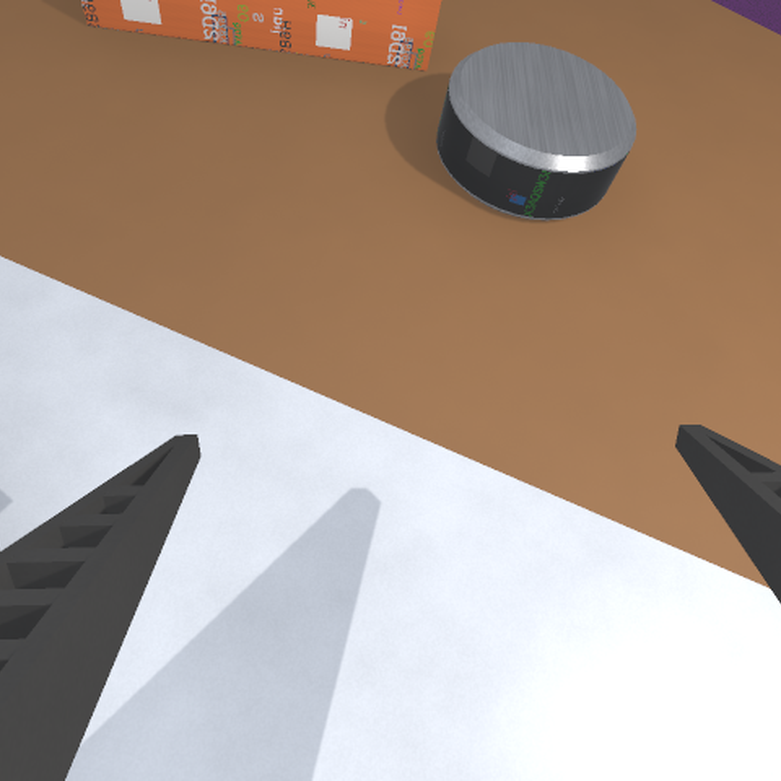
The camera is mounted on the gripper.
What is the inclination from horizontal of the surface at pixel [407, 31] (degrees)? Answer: 90°
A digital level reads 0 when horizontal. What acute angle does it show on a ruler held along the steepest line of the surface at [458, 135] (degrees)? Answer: 90°
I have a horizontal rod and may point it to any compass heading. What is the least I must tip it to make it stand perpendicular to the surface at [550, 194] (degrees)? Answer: 0°
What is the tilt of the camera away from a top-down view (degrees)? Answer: 31°
